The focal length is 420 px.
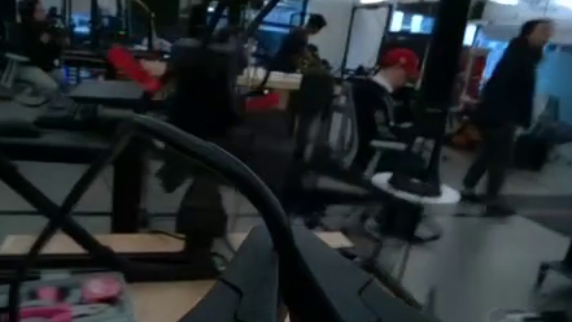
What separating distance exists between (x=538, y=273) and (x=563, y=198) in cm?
231.5

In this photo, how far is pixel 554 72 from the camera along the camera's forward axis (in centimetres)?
524.4

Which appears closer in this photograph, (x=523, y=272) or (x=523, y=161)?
(x=523, y=272)

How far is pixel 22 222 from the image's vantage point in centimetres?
234.7

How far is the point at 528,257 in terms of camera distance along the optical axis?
325.0 cm

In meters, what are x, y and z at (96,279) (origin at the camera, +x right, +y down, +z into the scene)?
(-0.314, 0.196, 0.662)

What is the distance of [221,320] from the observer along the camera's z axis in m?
0.059

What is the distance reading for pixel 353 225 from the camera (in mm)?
3023

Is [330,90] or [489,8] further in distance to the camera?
[489,8]

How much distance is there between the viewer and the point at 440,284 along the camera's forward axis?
265.0 centimetres

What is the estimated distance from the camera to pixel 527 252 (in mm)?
3354

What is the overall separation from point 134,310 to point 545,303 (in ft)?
9.008

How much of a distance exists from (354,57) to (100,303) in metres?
4.919

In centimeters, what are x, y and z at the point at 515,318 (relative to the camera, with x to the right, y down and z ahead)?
(123.4, 85.7, 239.6)

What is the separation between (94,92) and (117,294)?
0.699 metres

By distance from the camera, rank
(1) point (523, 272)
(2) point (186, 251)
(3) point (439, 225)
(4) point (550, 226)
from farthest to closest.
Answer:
(4) point (550, 226) > (3) point (439, 225) > (1) point (523, 272) > (2) point (186, 251)

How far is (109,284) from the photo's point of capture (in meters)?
0.653
